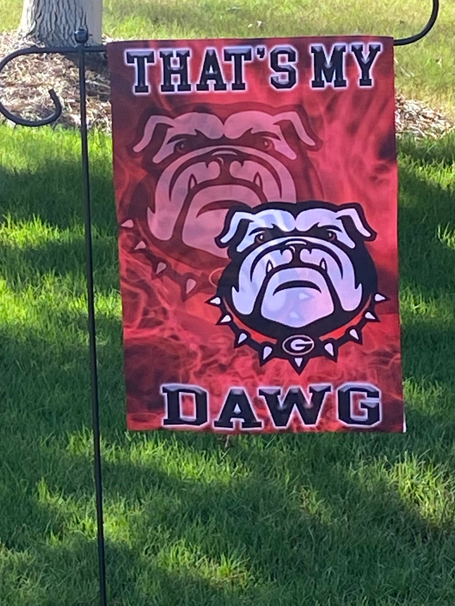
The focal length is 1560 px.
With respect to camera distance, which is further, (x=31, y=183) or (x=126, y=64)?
(x=31, y=183)

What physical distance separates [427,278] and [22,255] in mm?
1527

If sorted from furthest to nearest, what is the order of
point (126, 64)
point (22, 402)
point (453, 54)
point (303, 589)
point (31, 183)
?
point (453, 54)
point (31, 183)
point (22, 402)
point (303, 589)
point (126, 64)

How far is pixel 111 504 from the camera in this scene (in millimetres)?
4187

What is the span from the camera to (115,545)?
399cm

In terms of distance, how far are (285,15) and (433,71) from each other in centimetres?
157

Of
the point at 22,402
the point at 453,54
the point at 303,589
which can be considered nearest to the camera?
the point at 303,589

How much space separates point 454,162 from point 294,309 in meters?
4.04

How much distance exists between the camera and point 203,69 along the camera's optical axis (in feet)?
9.86

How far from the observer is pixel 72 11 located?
818 cm

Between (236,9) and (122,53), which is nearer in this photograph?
(122,53)

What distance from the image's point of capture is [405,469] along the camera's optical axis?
172 inches

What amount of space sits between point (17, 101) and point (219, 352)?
4817 mm

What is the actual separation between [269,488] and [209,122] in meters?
1.52

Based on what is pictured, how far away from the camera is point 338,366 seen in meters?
3.28

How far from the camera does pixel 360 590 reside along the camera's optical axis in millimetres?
3787

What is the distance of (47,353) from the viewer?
5.15 metres

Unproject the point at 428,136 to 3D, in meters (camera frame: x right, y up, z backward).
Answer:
(0.99, 0.82, -7.66)

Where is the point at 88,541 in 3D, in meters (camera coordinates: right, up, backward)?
(-0.35, -0.61, -4.01)

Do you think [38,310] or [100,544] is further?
[38,310]

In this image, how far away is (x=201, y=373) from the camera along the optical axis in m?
3.31

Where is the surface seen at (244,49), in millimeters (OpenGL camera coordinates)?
(33, 489, -2997)

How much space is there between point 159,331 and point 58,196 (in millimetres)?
3340
